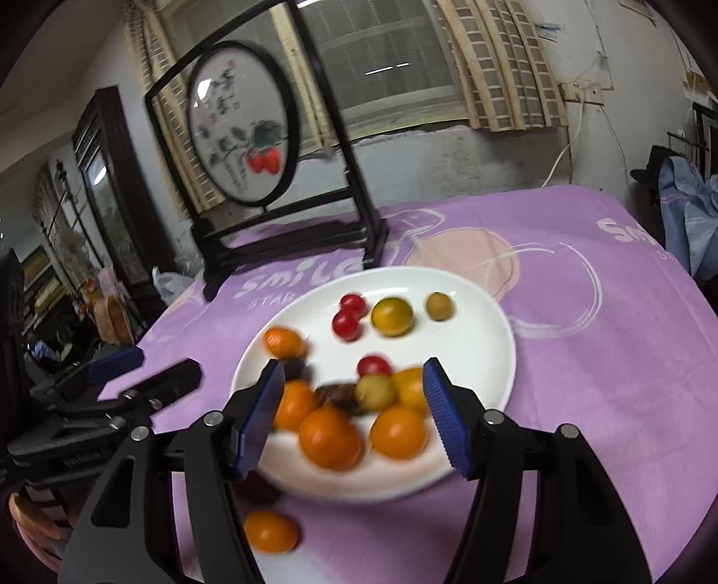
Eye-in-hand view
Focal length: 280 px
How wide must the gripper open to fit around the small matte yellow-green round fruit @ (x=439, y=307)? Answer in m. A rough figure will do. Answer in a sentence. The small matte yellow-green round fruit @ (x=439, y=307) has a width of 0.03 metres.
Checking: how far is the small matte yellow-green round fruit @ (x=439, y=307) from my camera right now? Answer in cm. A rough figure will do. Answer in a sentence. The small matte yellow-green round fruit @ (x=439, y=307) has a depth from the camera of 25 centimetres.
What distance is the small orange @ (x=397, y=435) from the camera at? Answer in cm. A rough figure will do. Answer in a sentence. From the lens, the small orange @ (x=397, y=435) is about 15 centimetres away.
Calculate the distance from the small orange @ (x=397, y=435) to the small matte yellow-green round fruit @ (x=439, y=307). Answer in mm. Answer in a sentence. Measured in 3D, the distance from the small orange @ (x=397, y=435) to the small matte yellow-green round fruit @ (x=439, y=307) is 136 millimetres.
